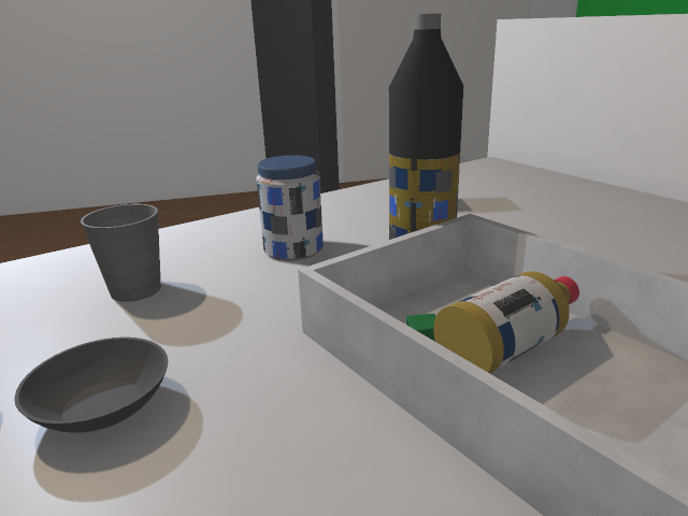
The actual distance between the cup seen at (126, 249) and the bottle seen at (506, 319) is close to 43.2 cm.
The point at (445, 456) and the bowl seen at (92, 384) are 32.7 cm apart.
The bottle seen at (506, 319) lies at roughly 47.1 cm from the camera.
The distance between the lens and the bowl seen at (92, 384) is 50.3 cm.
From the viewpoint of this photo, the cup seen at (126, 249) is 62.8 cm away.
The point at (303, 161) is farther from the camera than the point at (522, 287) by 23.2 cm.
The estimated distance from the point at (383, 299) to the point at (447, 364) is 23.2 cm.
